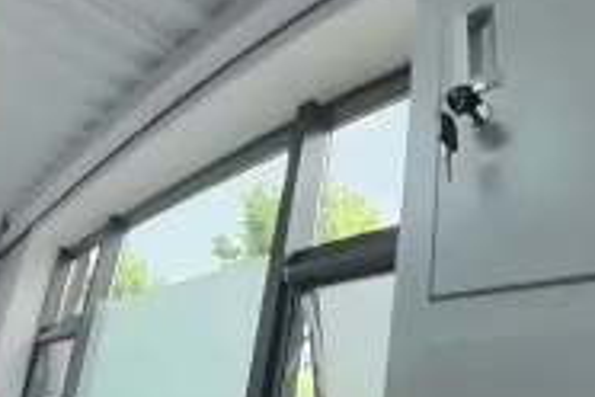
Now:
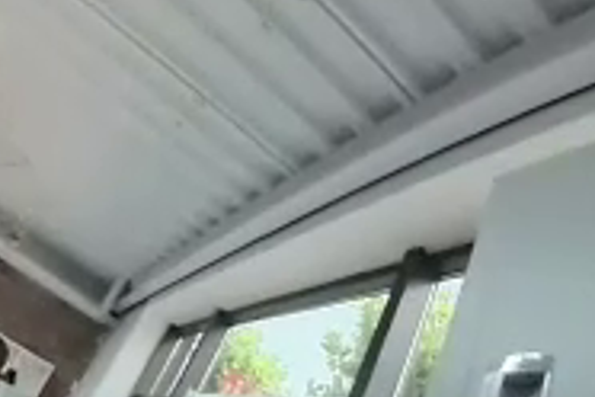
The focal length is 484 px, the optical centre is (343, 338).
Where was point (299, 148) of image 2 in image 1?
[175, 26]
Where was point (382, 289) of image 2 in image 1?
[279, 150]
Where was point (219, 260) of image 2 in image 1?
[102, 164]
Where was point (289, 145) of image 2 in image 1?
[165, 25]
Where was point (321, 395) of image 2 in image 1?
[240, 257]
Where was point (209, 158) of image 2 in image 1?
[82, 55]
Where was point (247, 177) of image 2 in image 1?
[123, 67]
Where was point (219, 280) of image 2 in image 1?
[105, 184]
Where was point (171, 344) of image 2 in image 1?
[65, 267]
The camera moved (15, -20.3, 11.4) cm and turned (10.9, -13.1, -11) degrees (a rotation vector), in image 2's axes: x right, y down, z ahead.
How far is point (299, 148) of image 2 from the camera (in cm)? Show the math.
Same point in image 1: (175, 26)
Lens distortion: too large to triangulate
Depth by eye ≈ 195.3 cm
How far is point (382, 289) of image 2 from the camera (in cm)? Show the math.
Same point in image 1: (279, 150)
Lens distortion: too large to triangulate
Depth by eye ≈ 193.5 cm
